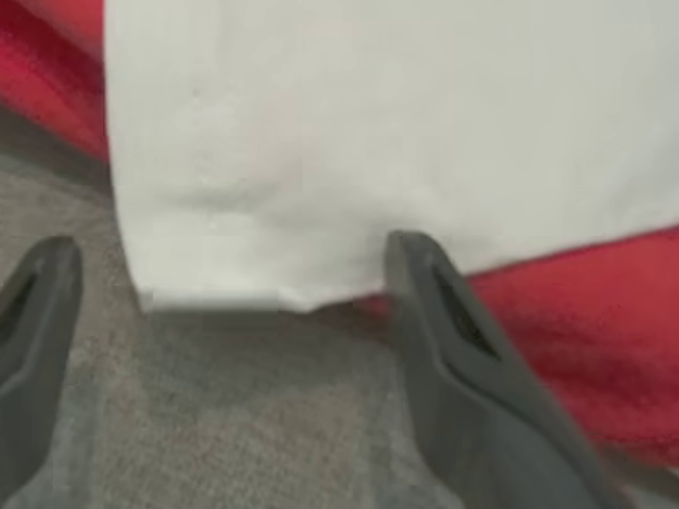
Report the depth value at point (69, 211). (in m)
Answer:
0.136 m
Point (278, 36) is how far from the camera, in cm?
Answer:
13.0 cm
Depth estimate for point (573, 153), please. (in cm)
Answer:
12.7 cm
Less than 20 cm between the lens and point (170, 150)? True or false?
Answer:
true
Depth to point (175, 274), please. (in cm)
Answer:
11.1 cm
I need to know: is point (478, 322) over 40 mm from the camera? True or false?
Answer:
true
